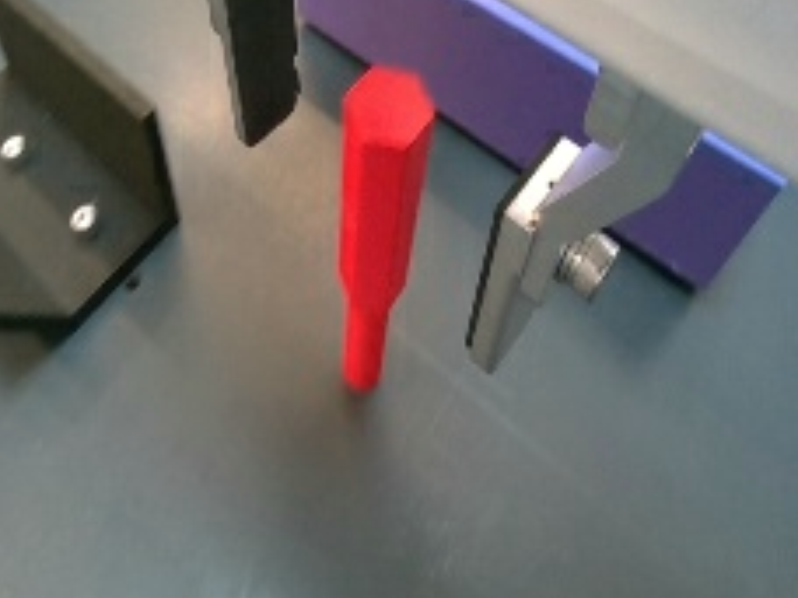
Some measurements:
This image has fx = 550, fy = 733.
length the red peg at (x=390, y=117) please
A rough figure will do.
9 centimeters
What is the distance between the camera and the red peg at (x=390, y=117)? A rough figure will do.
13 centimeters
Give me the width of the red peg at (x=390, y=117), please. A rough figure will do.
2 centimeters
